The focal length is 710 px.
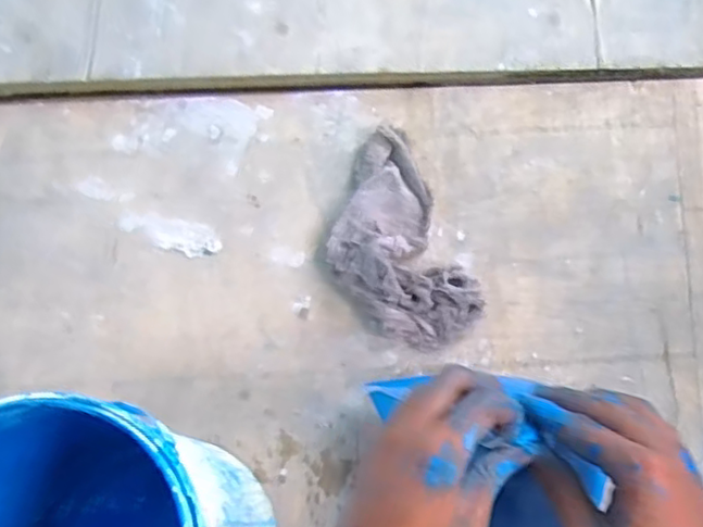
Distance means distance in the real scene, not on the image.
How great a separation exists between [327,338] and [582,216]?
0.235m

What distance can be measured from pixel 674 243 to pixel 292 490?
366 mm

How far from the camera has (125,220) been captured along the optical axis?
63.8 cm

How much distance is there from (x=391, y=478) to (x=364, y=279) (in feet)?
0.814

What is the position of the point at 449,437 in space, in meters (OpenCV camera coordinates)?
(0.050, 0.088, 0.347)

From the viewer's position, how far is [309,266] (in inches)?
23.72

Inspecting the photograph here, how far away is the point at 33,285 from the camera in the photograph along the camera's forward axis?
2.056 ft

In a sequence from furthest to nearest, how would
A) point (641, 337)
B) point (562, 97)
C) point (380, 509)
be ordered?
point (562, 97) → point (641, 337) → point (380, 509)

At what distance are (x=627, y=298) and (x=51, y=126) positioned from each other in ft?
1.709

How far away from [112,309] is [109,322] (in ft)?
0.037

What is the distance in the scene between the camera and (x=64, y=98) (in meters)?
0.695

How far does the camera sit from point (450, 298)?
56.1 cm

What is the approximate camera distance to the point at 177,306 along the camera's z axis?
60.4 cm

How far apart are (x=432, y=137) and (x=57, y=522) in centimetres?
42.1

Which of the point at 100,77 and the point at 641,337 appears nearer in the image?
the point at 641,337

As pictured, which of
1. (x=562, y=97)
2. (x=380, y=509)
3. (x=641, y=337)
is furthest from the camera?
(x=562, y=97)

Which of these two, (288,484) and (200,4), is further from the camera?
(200,4)

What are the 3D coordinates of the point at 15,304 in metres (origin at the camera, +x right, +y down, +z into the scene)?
(-0.272, 0.038, 0.618)

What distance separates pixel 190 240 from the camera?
24.57 inches

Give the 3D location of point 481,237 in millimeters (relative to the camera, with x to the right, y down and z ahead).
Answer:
(110, -20, 588)

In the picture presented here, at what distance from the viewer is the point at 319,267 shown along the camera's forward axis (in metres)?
0.595

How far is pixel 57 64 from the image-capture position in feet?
2.230

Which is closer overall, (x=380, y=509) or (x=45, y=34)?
(x=380, y=509)
